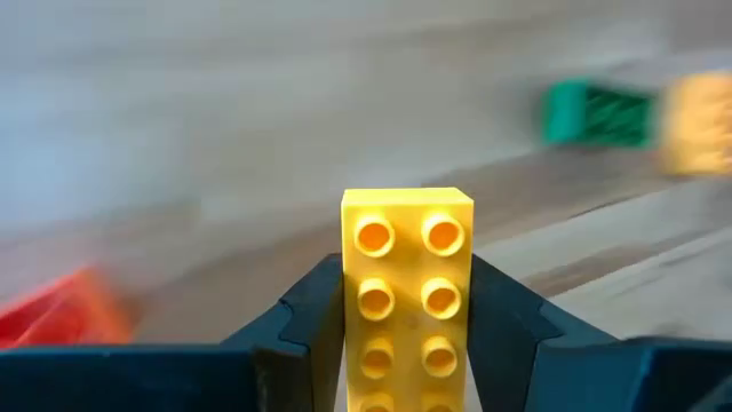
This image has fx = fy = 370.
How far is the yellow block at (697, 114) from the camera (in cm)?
24.3
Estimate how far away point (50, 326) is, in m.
0.12
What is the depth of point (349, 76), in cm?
16.9
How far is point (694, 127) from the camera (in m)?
0.24
